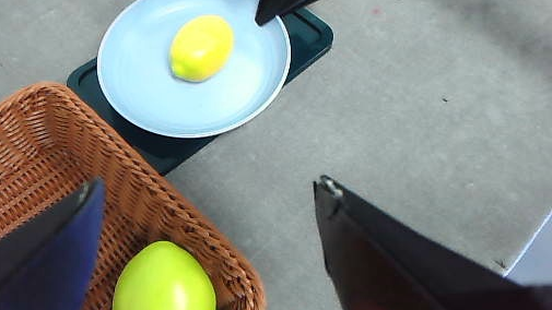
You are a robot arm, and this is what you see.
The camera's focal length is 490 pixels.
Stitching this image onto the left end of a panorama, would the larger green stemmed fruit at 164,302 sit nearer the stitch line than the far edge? no
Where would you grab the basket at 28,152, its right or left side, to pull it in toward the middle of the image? right
